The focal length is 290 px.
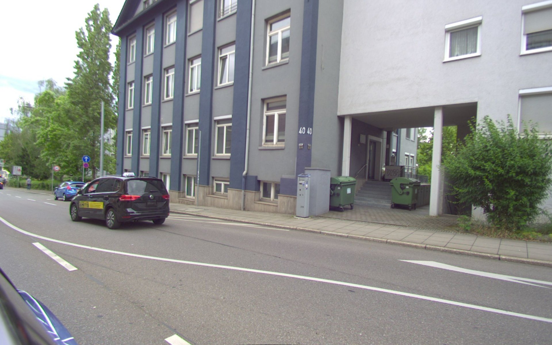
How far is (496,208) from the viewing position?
334 inches

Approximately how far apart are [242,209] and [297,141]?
4.36 m

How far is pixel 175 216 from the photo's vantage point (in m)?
8.81

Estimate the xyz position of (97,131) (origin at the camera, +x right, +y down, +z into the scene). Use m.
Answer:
(-19.22, -4.24, 31.60)

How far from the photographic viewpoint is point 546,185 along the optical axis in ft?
23.6

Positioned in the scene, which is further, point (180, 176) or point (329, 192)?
point (180, 176)

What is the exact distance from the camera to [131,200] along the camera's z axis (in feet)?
26.5

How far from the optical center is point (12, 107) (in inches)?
1763

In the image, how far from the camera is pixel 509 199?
7517mm

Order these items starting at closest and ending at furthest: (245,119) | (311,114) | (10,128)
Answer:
(311,114) → (245,119) → (10,128)

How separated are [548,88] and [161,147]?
19.9 m

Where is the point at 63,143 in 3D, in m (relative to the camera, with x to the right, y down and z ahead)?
(-23.42, -3.12, 32.18)

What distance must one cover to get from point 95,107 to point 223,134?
951 inches

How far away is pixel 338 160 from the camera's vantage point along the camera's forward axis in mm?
14071

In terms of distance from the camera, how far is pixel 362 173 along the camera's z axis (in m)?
16.4

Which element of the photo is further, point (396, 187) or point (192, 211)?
point (192, 211)

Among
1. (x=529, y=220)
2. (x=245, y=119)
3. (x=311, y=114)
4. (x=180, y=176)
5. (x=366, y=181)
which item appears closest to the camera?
(x=529, y=220)

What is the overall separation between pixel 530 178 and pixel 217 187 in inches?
523

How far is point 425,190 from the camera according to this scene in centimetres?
1524

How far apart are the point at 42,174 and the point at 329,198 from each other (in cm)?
5233

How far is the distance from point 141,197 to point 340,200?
7649 millimetres

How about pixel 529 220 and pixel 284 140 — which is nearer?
pixel 529 220

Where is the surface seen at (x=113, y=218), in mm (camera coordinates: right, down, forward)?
(-4812, 1402, 8729)
